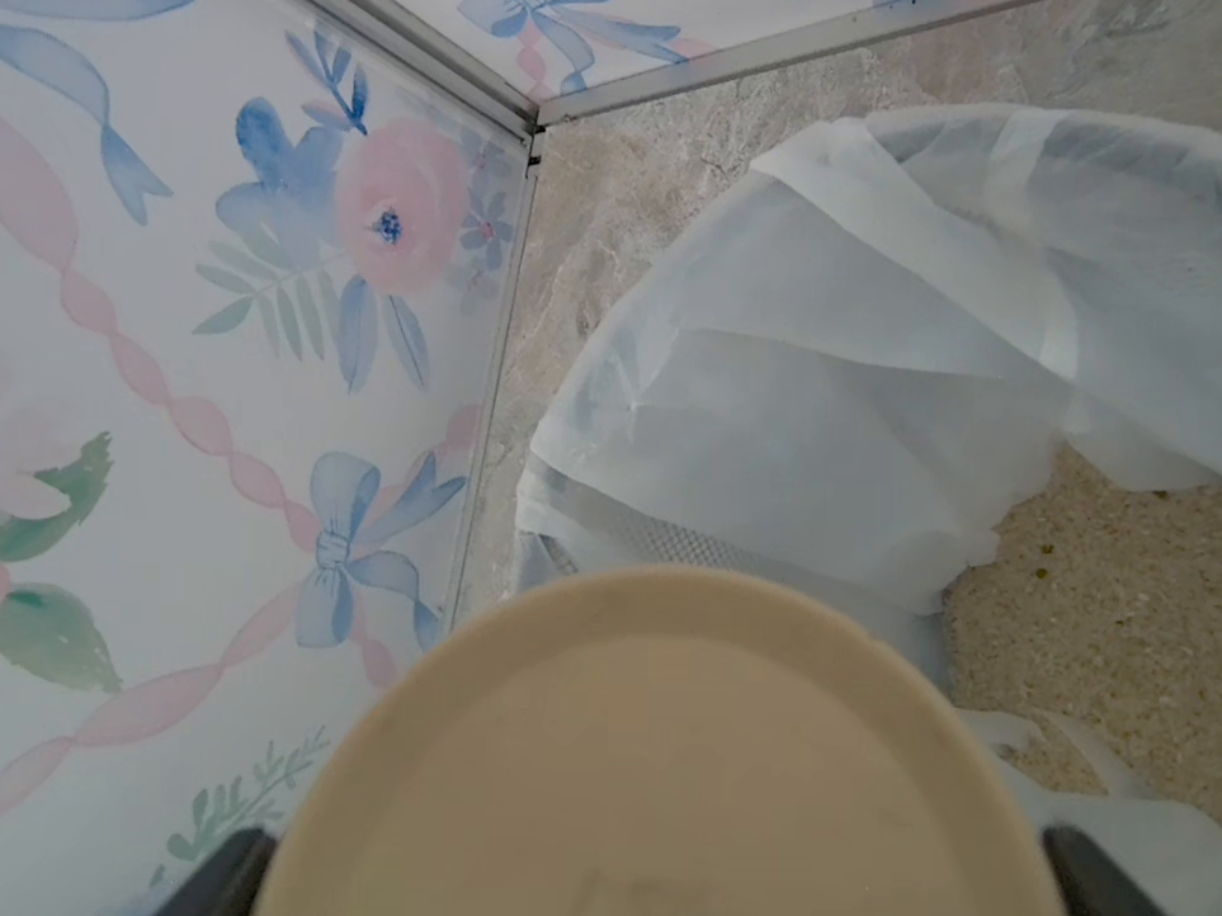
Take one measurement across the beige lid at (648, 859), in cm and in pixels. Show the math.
True size ≈ 7.0 cm
Opposite edges: (274, 859), (1042, 859)
Size in pixels = 1042 - 274 = 768 px
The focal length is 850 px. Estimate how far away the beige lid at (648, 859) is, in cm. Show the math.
Depth = focal length * true size / size in pixels = 850 * 7.0 / 768 = 7.7 cm
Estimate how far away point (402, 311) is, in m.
0.731
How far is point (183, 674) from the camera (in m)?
0.585
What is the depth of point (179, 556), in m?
0.584
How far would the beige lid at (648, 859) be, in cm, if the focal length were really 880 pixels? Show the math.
Depth = focal length * true size / size in pixels = 880 * 7.0 / 768 = 8.0 cm
